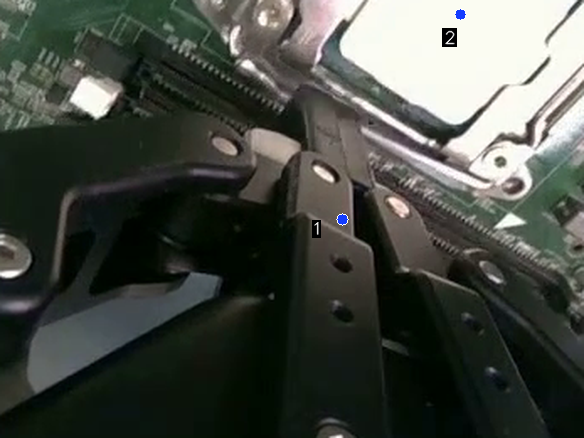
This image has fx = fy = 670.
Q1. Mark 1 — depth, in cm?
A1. 11.0 cm

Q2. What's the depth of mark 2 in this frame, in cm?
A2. 14.7 cm

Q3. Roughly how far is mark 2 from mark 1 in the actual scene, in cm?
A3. 6.6 cm

